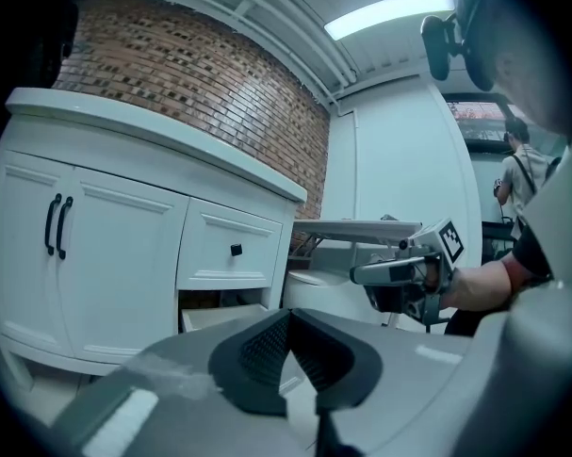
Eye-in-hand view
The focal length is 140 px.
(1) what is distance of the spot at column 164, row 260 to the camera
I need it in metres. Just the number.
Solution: 0.258
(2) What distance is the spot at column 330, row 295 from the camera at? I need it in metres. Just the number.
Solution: 0.641
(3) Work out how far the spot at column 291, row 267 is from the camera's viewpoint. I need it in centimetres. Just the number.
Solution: 101.2
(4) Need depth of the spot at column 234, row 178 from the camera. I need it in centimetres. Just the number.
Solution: 36.0
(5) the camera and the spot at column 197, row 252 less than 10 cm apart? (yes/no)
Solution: No
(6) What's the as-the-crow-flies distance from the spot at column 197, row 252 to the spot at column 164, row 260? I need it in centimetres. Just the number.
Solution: 7.9
